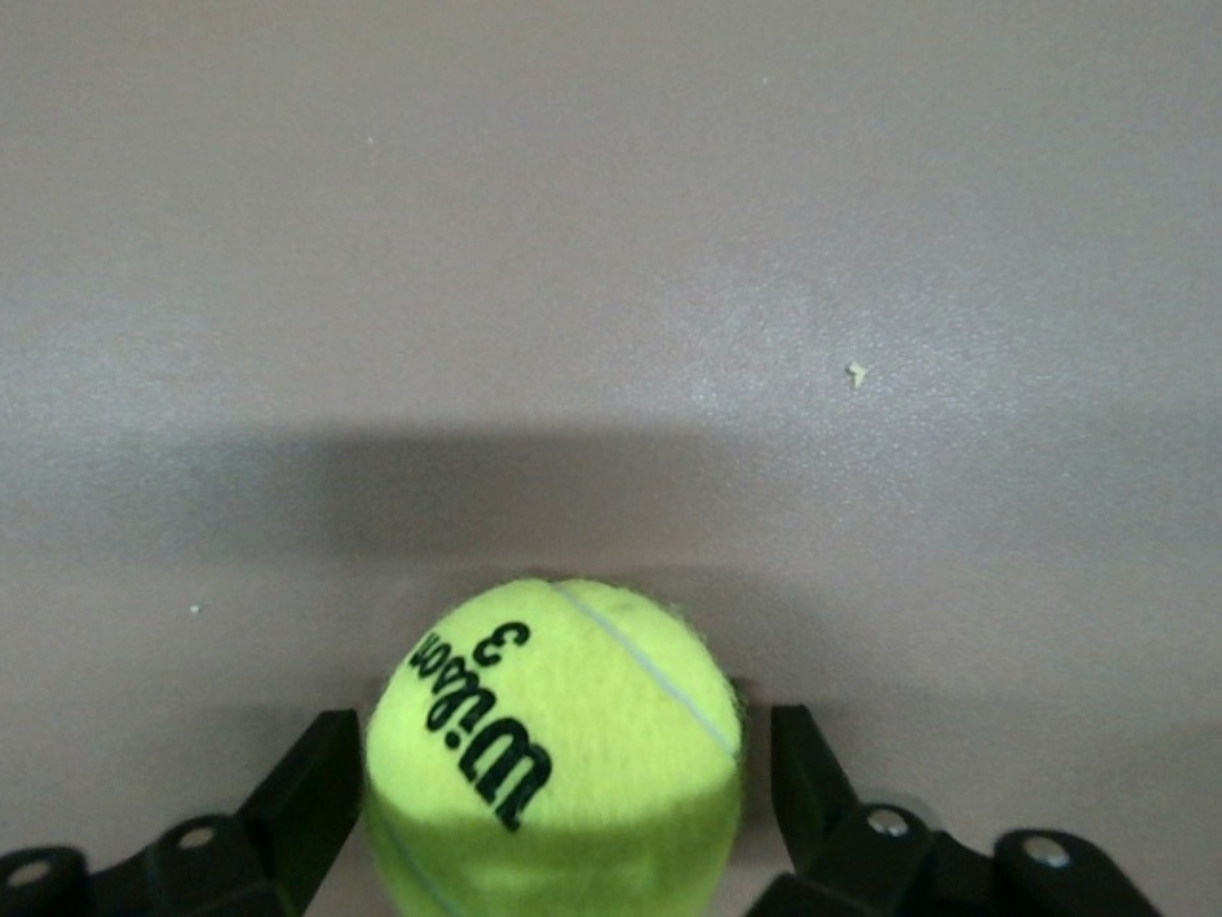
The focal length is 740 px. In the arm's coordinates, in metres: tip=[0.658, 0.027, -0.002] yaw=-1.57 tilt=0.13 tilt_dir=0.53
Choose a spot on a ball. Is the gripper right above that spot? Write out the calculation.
Ball: pixel (556, 755)
Where the gripper would land: (566, 730)
Gap right in the image ≈ 0.005 m
Gap up in the image ≈ 0.014 m (measured parallel to the ground, though from here the point appears below the landing spot)
Image right, in the arm's axes = (cos(yaw), sin(yaw)) = (cos(-1.57), sin(-1.57)) = (0.001, -1.000)
Image up, in the arm's axes = (-sin(yaw), cos(yaw)) = (1.000, 0.001)
Move = gap right · image right + gap up · image up = 0.005 · (0.001, -1.000) + 0.014 · (1.000, 0.001) = (0.014, -0.005) m
New position = tip + move = (0.658, 0.027) + (0.014, -0.005) = (0.672, 0.022) m
Length of the move = √(0.014² + (-0.005)²) = 0.015 m
Lined up (within 0.02 m)? 0.015 < 0.02, so yes
